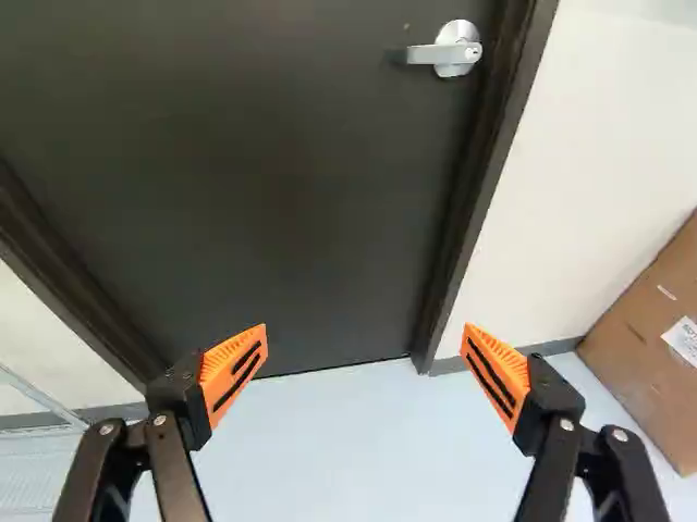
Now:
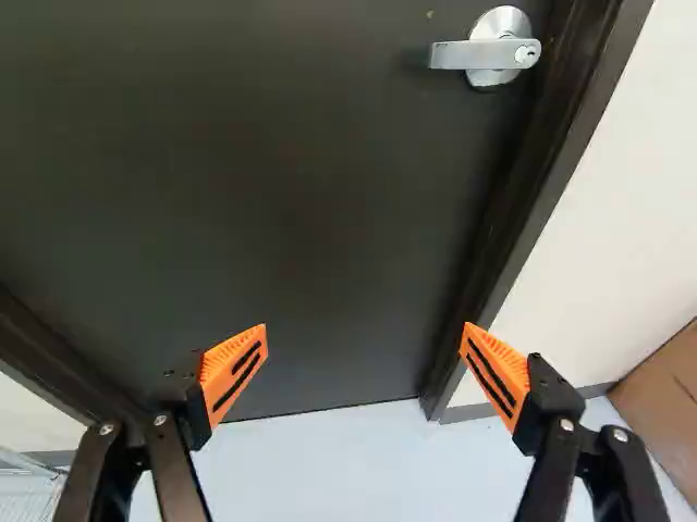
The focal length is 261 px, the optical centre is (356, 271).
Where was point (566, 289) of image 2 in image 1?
[525, 242]
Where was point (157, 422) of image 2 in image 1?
on the gripper
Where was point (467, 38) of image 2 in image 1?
[434, 42]
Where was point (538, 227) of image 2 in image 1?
[493, 184]
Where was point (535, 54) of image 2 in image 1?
[478, 53]
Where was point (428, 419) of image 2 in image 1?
[419, 372]
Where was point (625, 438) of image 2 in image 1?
on the gripper
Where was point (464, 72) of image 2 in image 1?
[432, 66]
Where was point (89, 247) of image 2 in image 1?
[140, 208]
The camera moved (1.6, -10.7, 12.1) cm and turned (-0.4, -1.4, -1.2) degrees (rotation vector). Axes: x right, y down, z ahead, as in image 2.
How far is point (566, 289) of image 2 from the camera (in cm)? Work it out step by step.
In image 1: (525, 242)
Lens distortion: small
Corrected for the turn = (525, 242) rotated by (0.4, 1.4, 1.2) degrees = (535, 243)
Parallax in y = 243 − 289 = -46 px
Pixels from centre = 243 − 271 = -28 px
Depth = (focal length × move down − pixels from centre × move ahead) / parallax = (261 × (-10.7) − (-28) × 12.1) / (-46) = (-2792.7 − (-338.8)) / (-46) = -2453.9 / (-46) = 53.3 cm
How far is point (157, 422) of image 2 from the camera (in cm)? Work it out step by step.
In image 1: it moves with the camera, so can't triangulate
Estimated depth ≈ 10.1 cm
